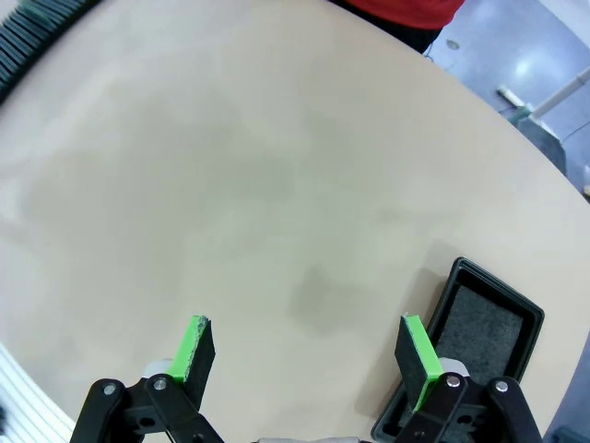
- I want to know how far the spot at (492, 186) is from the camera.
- 33.9 centimeters
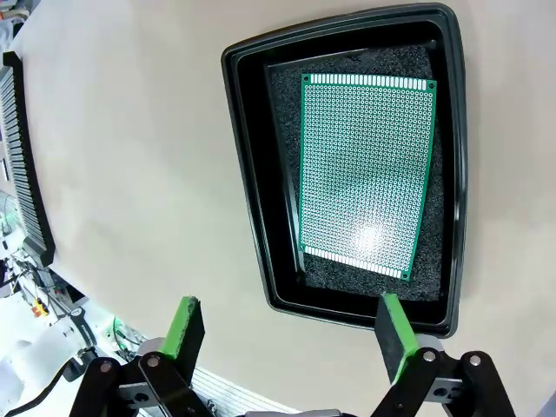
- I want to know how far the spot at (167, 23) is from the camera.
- 22.5 centimeters
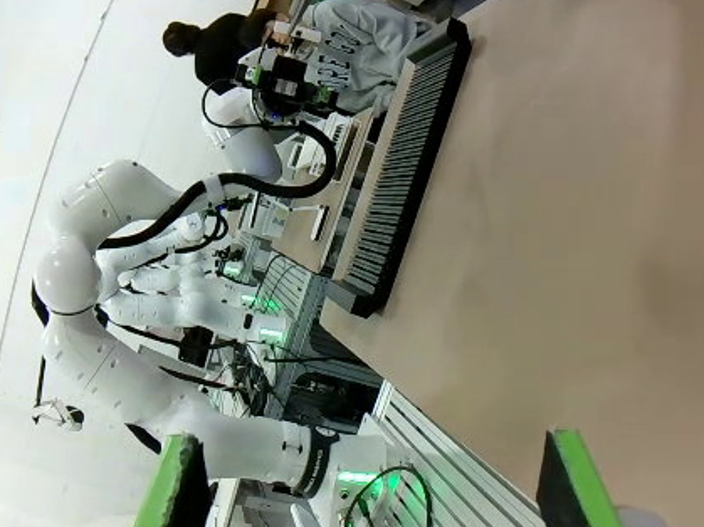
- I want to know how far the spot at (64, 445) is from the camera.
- 462.3 centimeters
